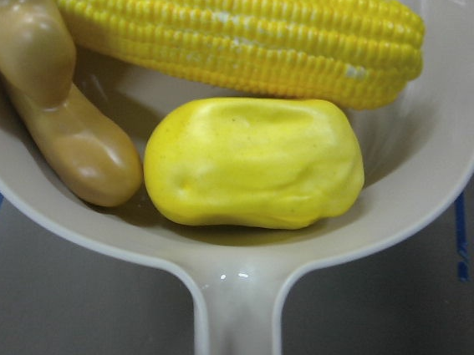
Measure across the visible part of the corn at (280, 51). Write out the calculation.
Real size ≈ 13.7 cm
Edges: (99, 51), (420, 51)
Size in pixels = 420 − 99 = 321 px
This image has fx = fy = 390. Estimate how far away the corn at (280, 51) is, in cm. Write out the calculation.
Depth = focal length × real size ÷ size in pixels = 390 × 13.7 ÷ 321 = 16.6 cm
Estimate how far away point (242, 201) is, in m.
0.157
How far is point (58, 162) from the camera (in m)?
0.165
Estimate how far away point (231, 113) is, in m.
0.155
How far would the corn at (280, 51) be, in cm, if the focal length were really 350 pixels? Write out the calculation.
Depth = focal length × real size ÷ size in pixels = 350 × 13.7 ÷ 321 = 14.9 cm
